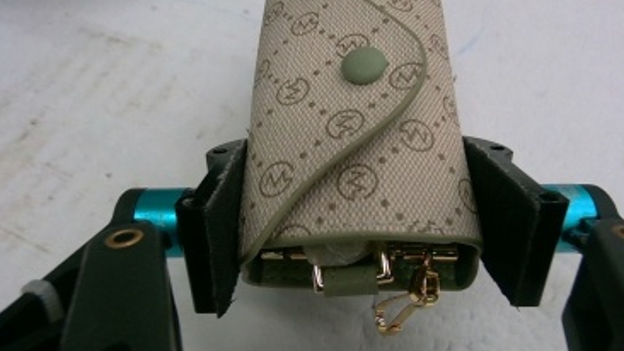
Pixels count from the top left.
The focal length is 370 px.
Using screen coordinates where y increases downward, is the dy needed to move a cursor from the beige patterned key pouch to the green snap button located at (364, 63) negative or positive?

negative

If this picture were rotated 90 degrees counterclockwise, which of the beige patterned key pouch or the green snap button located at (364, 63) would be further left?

the green snap button

